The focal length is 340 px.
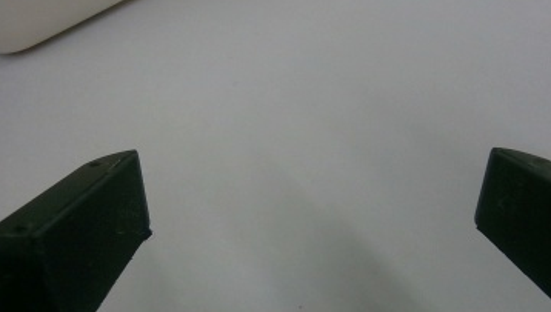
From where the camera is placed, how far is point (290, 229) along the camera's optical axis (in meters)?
0.16

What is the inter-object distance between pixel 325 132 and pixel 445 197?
70 millimetres

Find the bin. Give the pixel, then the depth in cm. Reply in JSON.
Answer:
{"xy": [31, 13], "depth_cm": 23.5}

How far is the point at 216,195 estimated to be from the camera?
17.3 cm

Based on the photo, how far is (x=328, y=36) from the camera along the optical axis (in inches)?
9.19

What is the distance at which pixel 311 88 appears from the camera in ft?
0.68

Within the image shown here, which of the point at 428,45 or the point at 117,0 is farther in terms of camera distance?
the point at 117,0

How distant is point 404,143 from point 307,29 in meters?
0.11

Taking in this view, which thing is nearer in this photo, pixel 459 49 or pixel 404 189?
pixel 404 189

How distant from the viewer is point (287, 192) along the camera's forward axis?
0.17 m

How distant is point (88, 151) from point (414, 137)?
18.6 cm

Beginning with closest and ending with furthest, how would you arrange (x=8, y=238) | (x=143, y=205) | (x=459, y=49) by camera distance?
(x=8, y=238), (x=143, y=205), (x=459, y=49)

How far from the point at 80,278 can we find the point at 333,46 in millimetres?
204

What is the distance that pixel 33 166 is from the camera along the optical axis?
197mm

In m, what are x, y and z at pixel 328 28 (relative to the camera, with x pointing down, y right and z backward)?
(-0.090, 0.038, -0.238)

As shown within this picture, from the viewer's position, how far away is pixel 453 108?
0.19 meters

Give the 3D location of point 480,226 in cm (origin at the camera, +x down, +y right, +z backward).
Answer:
(1.9, 5.5, -8.6)

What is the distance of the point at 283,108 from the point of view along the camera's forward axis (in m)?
0.20
